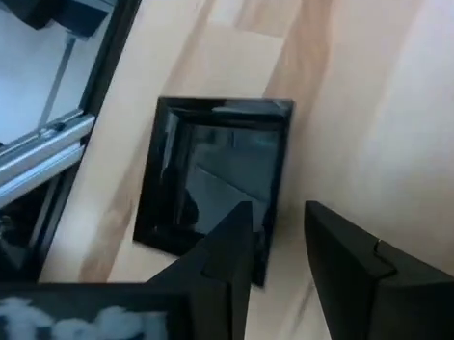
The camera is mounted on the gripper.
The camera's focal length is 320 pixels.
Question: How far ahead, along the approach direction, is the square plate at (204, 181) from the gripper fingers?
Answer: 23 millimetres

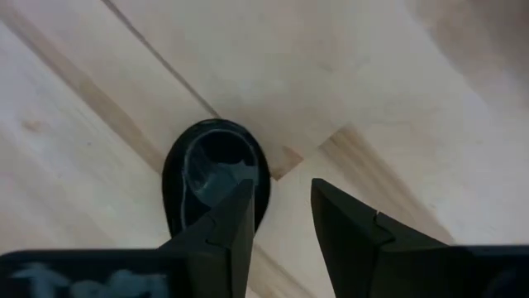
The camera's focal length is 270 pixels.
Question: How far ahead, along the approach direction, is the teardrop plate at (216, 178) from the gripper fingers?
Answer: 19 millimetres

